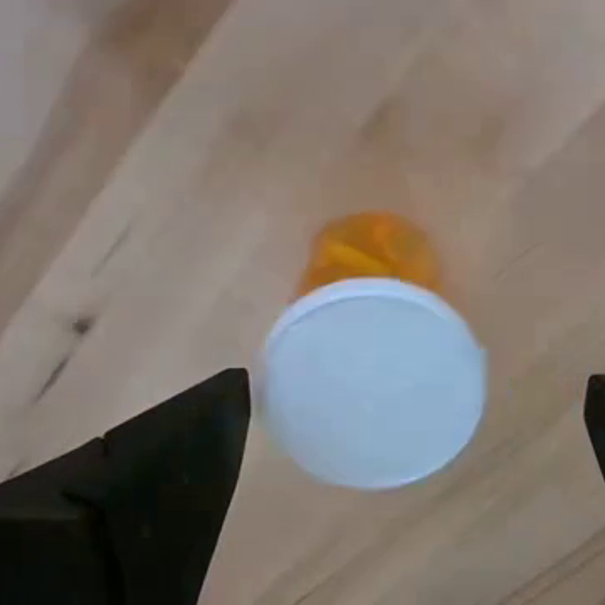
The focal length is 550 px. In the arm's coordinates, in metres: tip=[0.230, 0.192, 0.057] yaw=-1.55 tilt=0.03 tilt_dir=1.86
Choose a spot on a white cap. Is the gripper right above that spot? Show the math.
White cap: at (370, 380)
Going straight down, the gripper lands at: (426, 402)
Error right in the picture ≈ -0.011 m
Error up in the picture ≈ 0.008 m
Picture right, in the arm's axes = (cos(yaw), sin(yaw)) = (cos(-1.55), sin(-1.55)) = (0.021, -1.000)
Picture up, in the arm's axes = (-sin(yaw), cos(yaw)) = (1.000, 0.021)
Move = error right × picture right + error up × picture up = -0.011 × (0.021, -1.000) + 0.008 × (1.000, 0.021) = (0.008, 0.011) m
Target = tip + move = (0.230, 0.192) + (0.008, 0.011) = (0.238, 0.203) m
Length of the move = √(0.008² + 0.011²) = 0.014 m
Lined up (within 0.02 m)? 0.014 < 0.02, so yes
